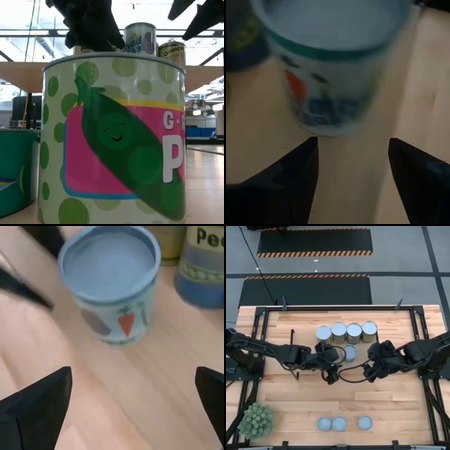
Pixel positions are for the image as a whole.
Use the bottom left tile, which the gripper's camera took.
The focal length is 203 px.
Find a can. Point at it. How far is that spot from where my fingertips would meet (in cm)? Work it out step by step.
Where the fingertips would meet: pixel (137, 374), depth ≈ 10.9 cm
Can: pixel (109, 282), depth ≈ 13.0 cm
Ahead = object depth − fingertip depth = 13.0 − 10.9 = 2.1 cm
Right of the fingertips ≈ -1.6 cm
Down from the fingertips ≈ -5.5 cm
Distance = √(ahead² + right² + down²) = √(2.1² + (-1.6)² + (-5.5)²) = 6.1 cm
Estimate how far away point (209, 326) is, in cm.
19.1
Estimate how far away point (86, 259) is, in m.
0.138
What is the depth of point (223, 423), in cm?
8.5
